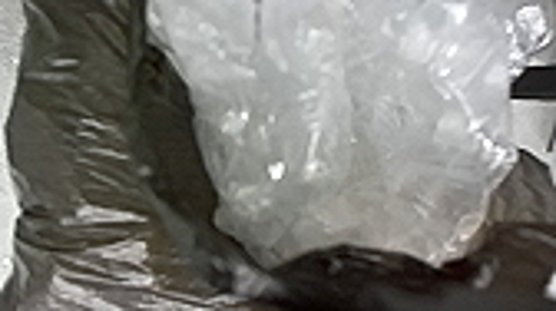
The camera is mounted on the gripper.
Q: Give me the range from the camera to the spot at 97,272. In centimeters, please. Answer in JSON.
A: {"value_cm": 13}
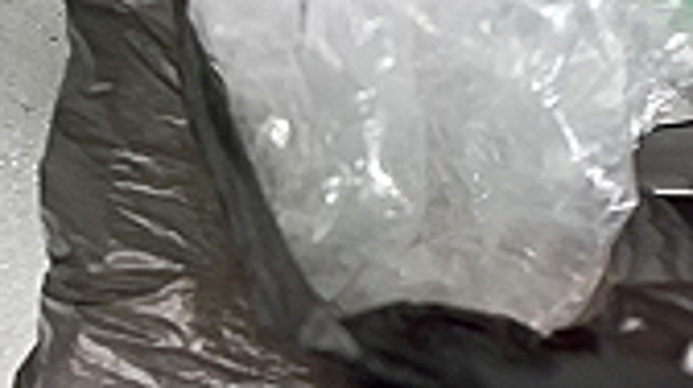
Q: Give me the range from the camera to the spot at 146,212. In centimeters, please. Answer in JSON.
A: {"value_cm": 15}
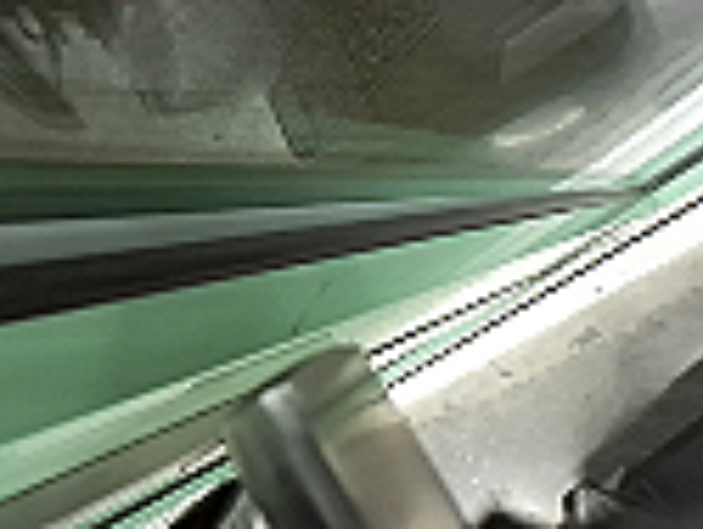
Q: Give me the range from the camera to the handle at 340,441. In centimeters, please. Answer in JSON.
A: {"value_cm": 10}
